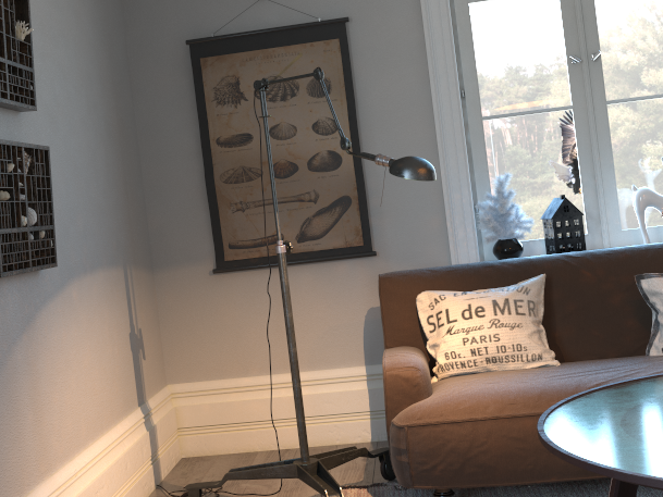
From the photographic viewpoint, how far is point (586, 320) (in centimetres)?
391

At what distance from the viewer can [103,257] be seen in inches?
156

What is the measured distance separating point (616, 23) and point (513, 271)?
1.39 meters

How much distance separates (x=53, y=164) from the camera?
3486 millimetres

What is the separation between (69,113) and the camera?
371 cm

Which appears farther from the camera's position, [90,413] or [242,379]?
[242,379]

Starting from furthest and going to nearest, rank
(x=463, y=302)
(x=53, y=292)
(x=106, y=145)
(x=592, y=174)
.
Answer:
(x=592, y=174) → (x=106, y=145) → (x=463, y=302) → (x=53, y=292)

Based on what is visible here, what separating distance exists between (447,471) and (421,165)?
104 centimetres

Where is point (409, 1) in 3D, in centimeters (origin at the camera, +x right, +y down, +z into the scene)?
(37, -117, 454)

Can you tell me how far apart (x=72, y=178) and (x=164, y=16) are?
130cm

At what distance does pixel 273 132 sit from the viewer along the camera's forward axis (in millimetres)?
4579

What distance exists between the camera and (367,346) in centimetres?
464

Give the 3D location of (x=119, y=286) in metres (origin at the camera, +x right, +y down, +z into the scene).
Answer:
(-0.91, 0.16, 4.12)

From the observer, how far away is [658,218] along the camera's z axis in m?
4.56

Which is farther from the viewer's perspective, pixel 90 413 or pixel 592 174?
pixel 592 174

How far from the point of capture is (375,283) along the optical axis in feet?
15.2

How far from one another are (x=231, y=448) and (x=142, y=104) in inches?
68.0

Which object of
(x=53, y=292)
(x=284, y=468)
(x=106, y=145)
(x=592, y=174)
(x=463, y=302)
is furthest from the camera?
(x=592, y=174)

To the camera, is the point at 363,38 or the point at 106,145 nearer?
the point at 106,145

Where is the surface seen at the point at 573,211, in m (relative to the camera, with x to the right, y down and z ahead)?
(1.08, -0.17, 4.40)

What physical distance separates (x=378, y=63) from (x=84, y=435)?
220cm

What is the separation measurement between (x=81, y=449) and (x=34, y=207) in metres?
0.94

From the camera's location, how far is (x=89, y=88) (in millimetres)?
4001
